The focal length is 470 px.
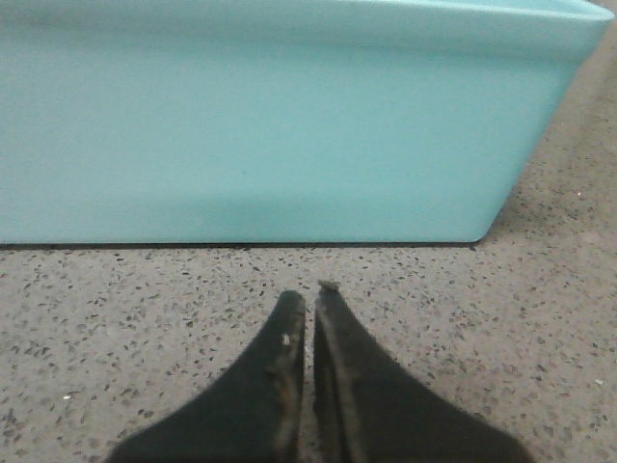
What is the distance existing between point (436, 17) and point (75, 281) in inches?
5.90

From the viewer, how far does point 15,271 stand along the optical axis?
17.2 cm

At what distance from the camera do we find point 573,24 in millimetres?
151

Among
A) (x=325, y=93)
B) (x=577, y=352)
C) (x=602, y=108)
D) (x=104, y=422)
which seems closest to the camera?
(x=104, y=422)

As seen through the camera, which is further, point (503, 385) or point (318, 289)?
point (318, 289)

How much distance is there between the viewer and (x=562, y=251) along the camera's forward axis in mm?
222

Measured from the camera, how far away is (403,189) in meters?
0.18

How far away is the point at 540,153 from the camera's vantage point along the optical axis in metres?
0.30

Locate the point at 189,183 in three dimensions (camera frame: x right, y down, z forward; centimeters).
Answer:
(-4.2, -1.0, 16.9)

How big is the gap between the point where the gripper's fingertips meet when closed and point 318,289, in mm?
66

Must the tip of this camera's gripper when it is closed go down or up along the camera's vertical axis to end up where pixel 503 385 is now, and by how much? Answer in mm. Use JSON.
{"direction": "down", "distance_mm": 24}

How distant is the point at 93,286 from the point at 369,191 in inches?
4.20

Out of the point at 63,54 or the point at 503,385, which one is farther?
the point at 503,385

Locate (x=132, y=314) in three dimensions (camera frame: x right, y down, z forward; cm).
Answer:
(-6.0, 3.5, 16.3)

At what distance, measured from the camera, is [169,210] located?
17.6 centimetres

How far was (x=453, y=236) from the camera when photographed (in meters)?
0.21

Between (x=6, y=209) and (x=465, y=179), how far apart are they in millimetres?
167

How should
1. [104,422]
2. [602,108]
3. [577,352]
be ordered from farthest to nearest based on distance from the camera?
[602,108]
[577,352]
[104,422]

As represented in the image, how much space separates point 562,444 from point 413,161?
101 mm

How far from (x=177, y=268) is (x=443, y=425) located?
0.14m

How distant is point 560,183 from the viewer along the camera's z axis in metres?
0.27

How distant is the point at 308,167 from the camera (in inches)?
6.73

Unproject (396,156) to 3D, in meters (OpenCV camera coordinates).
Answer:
(0.032, -0.020, 0.173)

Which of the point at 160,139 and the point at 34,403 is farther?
the point at 160,139

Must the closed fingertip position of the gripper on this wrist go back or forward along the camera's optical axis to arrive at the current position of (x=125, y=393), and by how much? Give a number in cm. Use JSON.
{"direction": "forward", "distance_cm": 2.4}

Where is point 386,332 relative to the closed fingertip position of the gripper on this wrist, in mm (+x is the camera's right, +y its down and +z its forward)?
(28, 10, 54)

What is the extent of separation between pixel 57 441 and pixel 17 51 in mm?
107
